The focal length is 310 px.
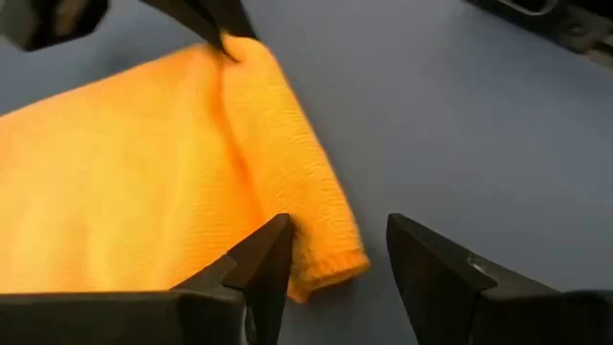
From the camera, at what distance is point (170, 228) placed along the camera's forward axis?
0.129 metres

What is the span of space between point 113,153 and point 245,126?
0.080m

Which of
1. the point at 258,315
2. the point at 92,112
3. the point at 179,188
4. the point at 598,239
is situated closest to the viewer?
the point at 258,315

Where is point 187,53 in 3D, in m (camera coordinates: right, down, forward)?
(-0.075, -0.075, 0.189)

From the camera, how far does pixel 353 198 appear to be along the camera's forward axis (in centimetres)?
12.7

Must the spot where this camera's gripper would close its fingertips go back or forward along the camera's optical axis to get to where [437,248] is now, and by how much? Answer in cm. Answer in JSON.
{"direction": "back", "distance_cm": 3.3}

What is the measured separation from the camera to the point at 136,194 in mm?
147

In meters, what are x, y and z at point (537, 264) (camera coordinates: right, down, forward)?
(0.075, 0.030, 0.101)

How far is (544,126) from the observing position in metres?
0.123

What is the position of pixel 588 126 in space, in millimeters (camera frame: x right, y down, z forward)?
(108, -19, 119)

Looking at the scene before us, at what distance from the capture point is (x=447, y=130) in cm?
13.2

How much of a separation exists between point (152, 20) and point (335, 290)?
23.9 cm

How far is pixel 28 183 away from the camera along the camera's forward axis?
6.62 inches

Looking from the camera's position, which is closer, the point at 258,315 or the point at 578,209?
the point at 258,315

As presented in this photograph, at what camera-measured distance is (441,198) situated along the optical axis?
0.119 metres

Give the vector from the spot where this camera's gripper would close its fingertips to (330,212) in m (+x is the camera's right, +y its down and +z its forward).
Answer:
(-0.002, -0.006, 0.001)

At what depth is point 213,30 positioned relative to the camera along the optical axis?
0.166 metres

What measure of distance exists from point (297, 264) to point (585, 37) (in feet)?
0.516

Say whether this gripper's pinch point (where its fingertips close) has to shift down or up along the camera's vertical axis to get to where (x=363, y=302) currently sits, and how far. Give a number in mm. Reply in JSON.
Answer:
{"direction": "down", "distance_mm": 25}

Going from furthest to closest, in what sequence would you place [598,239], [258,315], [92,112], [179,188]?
[92,112], [179,188], [598,239], [258,315]

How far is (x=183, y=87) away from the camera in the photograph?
173 millimetres

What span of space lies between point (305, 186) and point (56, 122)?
0.551ft

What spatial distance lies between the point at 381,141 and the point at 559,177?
67mm

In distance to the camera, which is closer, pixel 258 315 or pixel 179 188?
pixel 258 315

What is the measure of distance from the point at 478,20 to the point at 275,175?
0.437ft

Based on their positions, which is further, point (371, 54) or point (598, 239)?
point (371, 54)

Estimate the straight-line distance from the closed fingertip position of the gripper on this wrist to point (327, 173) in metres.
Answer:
0.022
